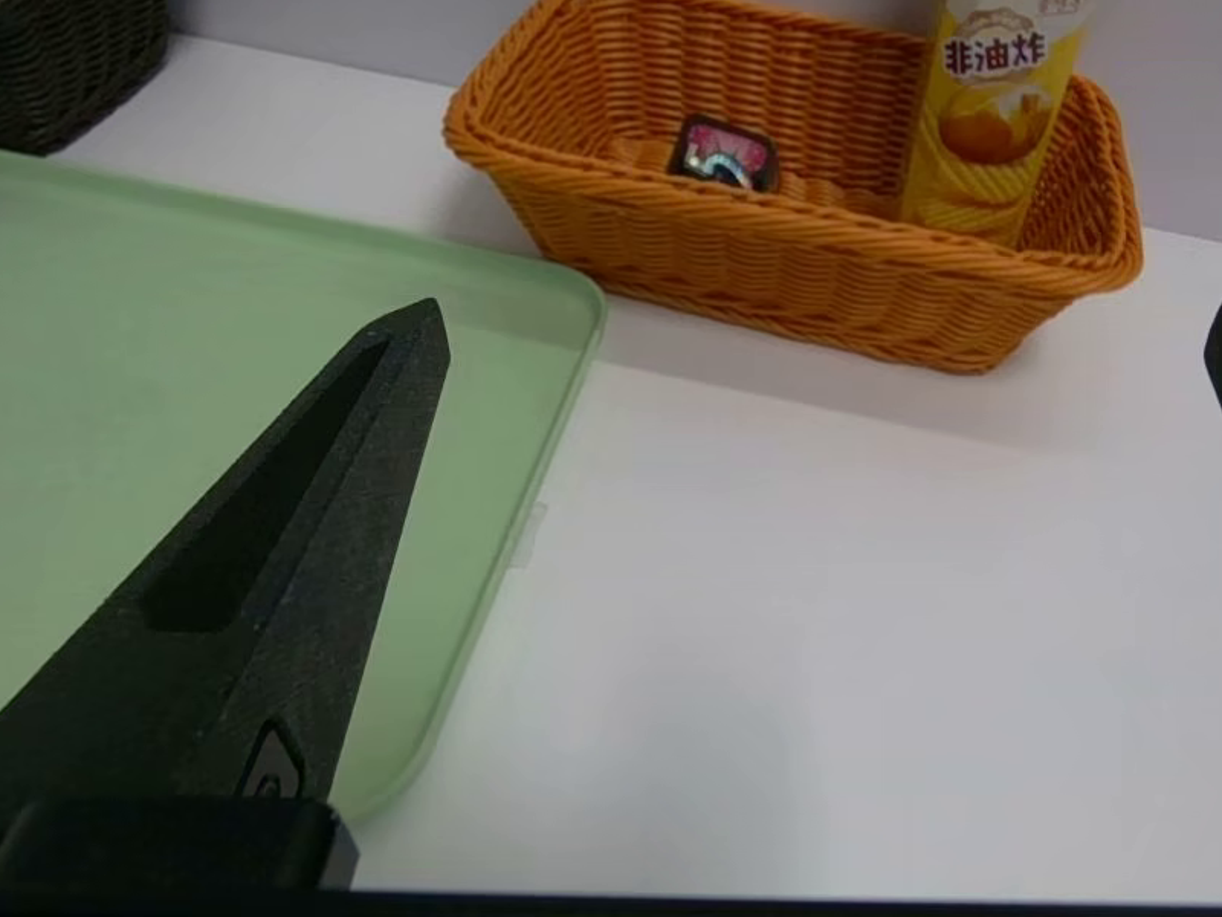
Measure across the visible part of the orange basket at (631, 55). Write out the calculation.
Physical size ≈ 29.1 cm
Edges: (455, 94), (1140, 254)
Size in pixels = sqrt((1140 - 455)^2 + (254 - 94)^2) = 703 px
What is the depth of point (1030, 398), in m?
0.459
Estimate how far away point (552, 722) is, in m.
0.315
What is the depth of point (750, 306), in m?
0.457
